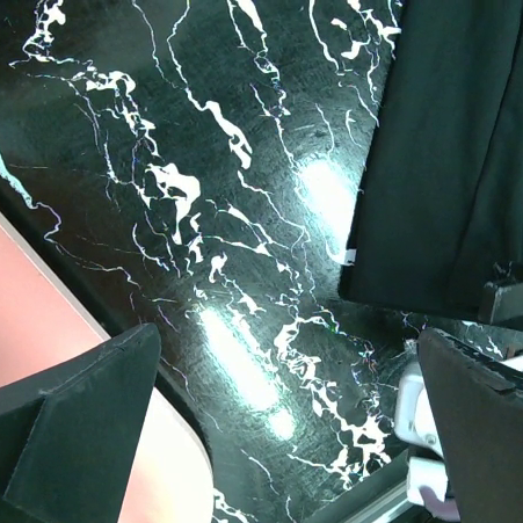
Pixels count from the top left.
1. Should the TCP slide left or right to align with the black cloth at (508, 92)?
right
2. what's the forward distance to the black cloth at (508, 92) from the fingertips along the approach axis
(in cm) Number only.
25.8
